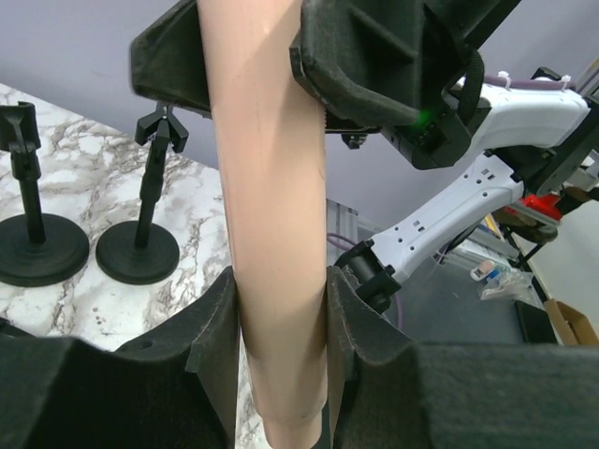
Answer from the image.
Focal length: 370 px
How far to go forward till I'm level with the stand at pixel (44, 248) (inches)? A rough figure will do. 7 in.
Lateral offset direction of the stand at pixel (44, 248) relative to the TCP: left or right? Left.
